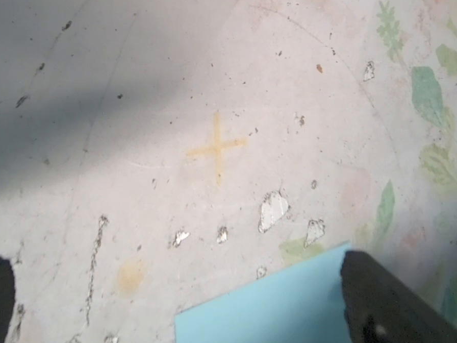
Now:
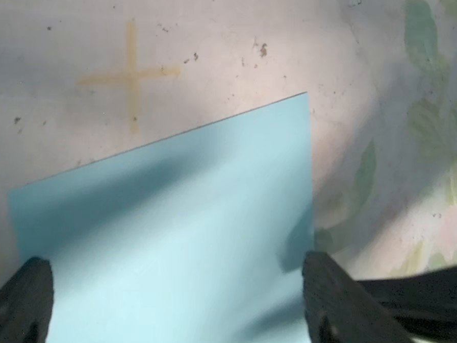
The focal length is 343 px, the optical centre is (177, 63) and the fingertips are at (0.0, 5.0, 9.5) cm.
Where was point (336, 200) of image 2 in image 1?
[362, 229]
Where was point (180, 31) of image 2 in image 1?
[246, 114]
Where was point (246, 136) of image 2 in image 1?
[291, 184]
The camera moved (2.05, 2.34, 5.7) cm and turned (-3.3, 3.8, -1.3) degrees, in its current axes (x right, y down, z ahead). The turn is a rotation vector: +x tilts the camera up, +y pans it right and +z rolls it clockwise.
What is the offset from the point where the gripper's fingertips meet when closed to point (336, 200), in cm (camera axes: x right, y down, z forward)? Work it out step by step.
Same point in image 1: (362, 229)
Lens distortion: small, but non-square pixels can throw off triangulation
Depth by eye ≈ 16.2 cm
Right of the camera ≈ 7.5 cm
Down from the camera ≈ 6.0 cm
From the fingertips = (right, down, depth) − fingertips = (7.5, 6.0, 16.2) − (0.0, 5.0, 9.5) = (7.5, 1.0, 6.7) cm
Is that point where the fingertips would close? no
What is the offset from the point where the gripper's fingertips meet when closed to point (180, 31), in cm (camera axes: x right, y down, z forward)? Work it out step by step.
Same point in image 1: (246, 114)
Lens distortion: small, but non-square pixels can throw off triangulation
Depth by eye ≈ 10.9 cm
Right of the camera = (x − centre x) × depth / focal length = (180 − 177) × 10.9 / 343 = 0.1 cm
Down from the camera = (y − centre y) × depth / focal length = (31 − 63) × 10.9 / 343 = -1.0 cm
From the fingertips = (right, down, depth) − fingertips = (0.1, -1.0, 10.9) − (0.0, 5.0, 9.5) = (0.1, -6.0, 1.4) cm
Is that point where the fingertips would close? no
